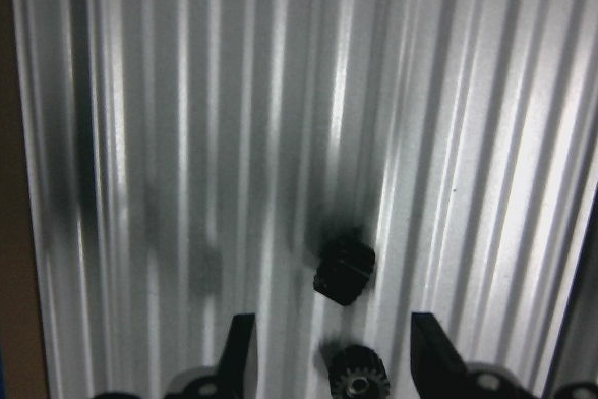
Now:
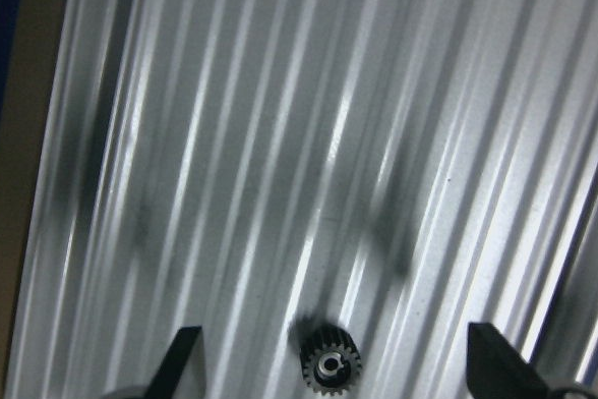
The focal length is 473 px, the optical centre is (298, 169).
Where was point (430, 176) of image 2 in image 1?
[435, 190]
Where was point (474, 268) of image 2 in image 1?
[491, 270]
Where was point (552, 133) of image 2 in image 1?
[556, 126]
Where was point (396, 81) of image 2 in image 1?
[384, 102]
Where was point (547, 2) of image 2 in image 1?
out of view
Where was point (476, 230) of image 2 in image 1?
[488, 234]
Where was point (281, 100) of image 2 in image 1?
[268, 141]
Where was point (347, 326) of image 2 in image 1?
[372, 344]
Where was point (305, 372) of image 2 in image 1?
[339, 398]
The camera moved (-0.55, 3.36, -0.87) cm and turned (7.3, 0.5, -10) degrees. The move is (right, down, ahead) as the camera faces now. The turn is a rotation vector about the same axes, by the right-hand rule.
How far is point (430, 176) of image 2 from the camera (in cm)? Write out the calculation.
In image 1: (435, 190)
Lens distortion: small
Without the rotation = (435, 190) rotated by (-7.3, -0.5, 10) degrees = (422, 274)
Shift in y = 274 − 176 = 98 px
Pixels from centre = 274 − 169 = 105 px
Depth = (focal length × move down − pixels from centre × move ahead) ÷ shift = (473 × 3.36 − 105 × (-0.87)) ÷ 98 = (1589.28 − (-91.35)) ÷ 98 = 1680.63 ÷ 98 = 17.1 cm
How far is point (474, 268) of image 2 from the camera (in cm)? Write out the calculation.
In image 1: (491, 270)
Lens distortion: small
Without the rotation = (491, 270) rotated by (-7.3, -0.5, 10) degrees = (467, 368)
Shift in y = 368 − 268 = 100 px
Pixels from centre = 368 − 169 = 199 px
Depth = (focal length × move down − pixels from centre × move ahead) ÷ shift = (473 × 3.36 − 199 × (-0.87)) ÷ 100 = (1589.28 − (-173.13)) ÷ 100 = 1762.41 ÷ 100 = 17.6 cm
